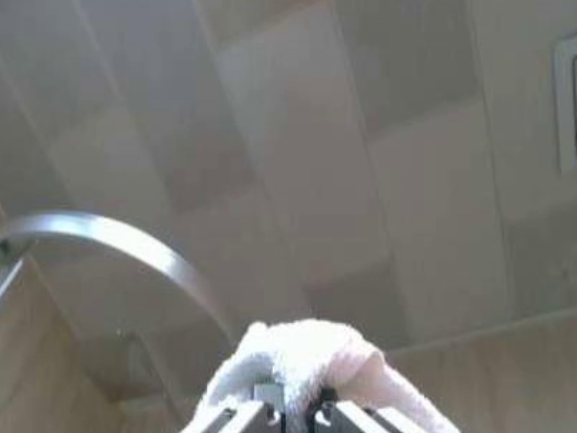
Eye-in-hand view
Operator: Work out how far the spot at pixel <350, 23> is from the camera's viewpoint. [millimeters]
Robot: 1172 mm
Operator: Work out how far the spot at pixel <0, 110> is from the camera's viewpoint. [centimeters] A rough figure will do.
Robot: 141 cm
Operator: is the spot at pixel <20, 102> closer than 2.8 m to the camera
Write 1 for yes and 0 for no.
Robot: 1
